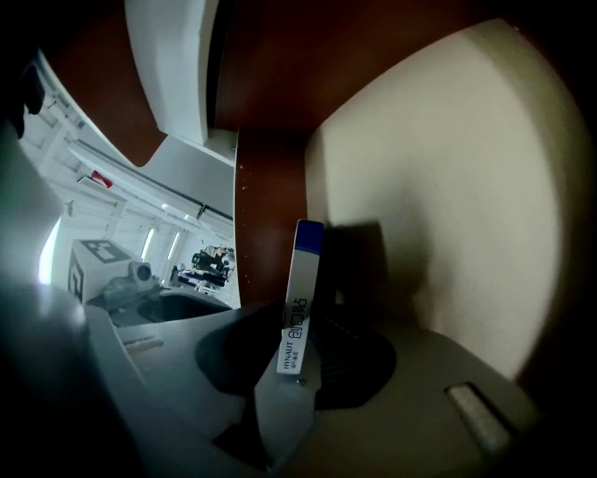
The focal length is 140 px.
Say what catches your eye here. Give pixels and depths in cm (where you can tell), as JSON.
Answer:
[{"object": "drawer", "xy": [438, 188]}, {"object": "slim white box", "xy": [305, 272], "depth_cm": 10.5}]

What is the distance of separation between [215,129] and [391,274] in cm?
25.7

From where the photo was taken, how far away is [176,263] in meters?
2.906

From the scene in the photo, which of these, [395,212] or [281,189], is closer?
[395,212]

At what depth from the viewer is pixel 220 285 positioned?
135.90 inches

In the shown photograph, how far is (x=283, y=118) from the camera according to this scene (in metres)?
0.146

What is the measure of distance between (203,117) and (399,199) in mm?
198

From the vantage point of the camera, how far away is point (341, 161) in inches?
5.46

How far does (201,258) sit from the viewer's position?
3.176 meters

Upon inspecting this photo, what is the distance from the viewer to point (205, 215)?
0.446 metres

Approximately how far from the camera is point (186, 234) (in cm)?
303.8

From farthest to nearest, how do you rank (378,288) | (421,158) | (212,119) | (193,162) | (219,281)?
(219,281)
(193,162)
(212,119)
(378,288)
(421,158)

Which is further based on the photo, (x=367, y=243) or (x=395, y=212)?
(x=367, y=243)

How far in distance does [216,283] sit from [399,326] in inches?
166.15

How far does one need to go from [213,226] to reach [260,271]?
40.4cm

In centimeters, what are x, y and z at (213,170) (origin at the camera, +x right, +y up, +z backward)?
(-32.0, 24.0, -45.7)

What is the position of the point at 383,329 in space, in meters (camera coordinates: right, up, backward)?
(0.076, -0.084, -0.100)

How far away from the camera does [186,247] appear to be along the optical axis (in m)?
3.040
